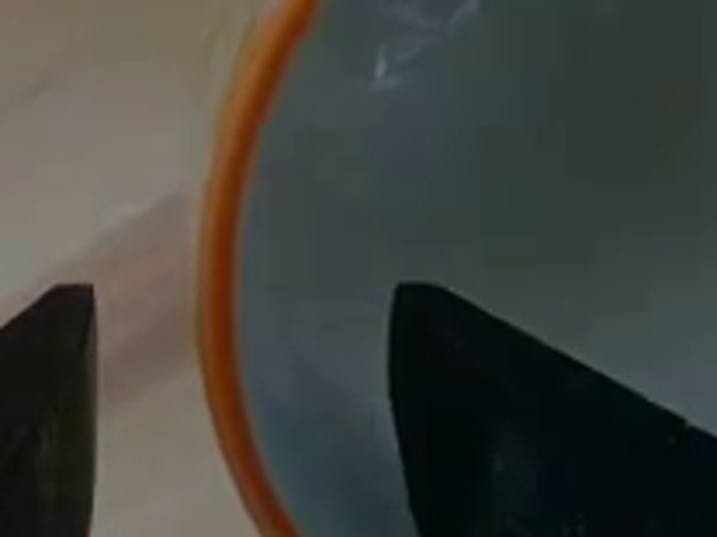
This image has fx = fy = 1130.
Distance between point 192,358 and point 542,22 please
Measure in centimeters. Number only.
8.4

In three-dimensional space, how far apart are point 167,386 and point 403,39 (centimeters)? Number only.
7.4

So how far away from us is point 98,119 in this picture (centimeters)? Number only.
18.0

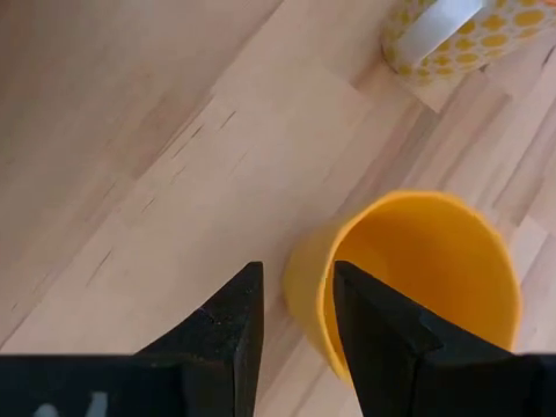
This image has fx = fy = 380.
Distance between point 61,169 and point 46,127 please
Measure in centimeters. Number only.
2.6

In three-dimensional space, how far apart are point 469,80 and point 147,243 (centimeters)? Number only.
25.7

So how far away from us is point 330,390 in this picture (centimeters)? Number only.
23.8

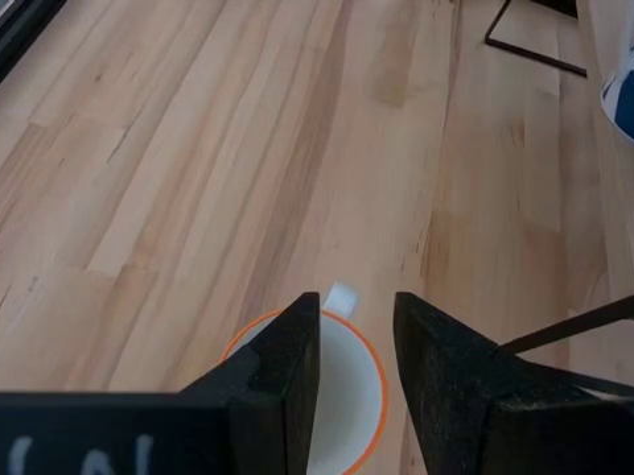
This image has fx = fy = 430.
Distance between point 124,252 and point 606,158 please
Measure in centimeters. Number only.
34.4

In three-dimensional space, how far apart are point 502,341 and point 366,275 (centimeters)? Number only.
12.8

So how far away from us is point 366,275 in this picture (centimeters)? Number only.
35.6

